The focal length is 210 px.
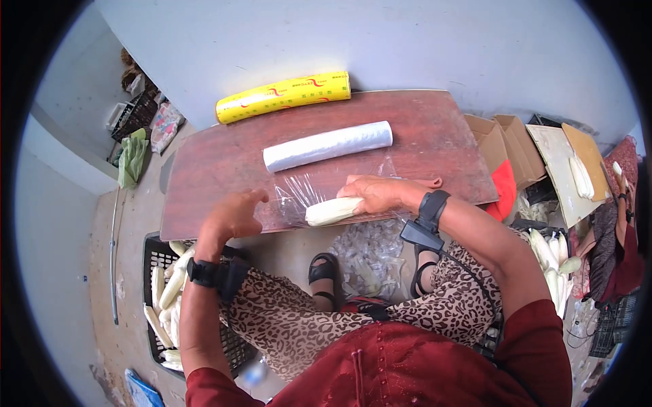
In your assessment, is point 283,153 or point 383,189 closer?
point 383,189

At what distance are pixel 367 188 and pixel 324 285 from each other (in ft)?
1.273

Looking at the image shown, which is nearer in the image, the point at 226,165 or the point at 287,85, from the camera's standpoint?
the point at 287,85

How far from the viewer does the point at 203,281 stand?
233 millimetres

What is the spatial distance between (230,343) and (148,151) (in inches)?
54.81

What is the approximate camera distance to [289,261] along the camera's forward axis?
0.726 m

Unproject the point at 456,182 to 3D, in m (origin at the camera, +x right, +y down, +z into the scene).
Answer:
(0.300, -0.067, 0.445)

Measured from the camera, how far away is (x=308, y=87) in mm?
491

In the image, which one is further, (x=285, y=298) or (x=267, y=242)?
(x=267, y=242)

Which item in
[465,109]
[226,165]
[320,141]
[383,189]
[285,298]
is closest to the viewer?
[383,189]

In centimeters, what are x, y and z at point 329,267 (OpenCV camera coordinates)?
(-1.2, 19.3, 67.9)

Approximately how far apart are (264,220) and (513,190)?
2.253 feet

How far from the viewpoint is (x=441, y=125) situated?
49.7 centimetres

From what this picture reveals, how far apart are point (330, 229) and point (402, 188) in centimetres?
46.6

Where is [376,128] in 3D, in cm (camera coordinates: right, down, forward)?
(9.5, -18.3, 43.7)

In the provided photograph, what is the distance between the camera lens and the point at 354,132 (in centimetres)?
43.6

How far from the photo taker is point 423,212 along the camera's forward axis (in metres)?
0.281

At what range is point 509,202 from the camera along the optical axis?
0.444m

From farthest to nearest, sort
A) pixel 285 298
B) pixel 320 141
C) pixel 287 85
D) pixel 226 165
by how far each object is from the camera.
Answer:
1. pixel 226 165
2. pixel 287 85
3. pixel 320 141
4. pixel 285 298

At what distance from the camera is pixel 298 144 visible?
44.6cm

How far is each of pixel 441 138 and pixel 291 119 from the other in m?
0.423

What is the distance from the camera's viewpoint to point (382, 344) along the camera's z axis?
261 millimetres

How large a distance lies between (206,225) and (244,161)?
1.056 ft
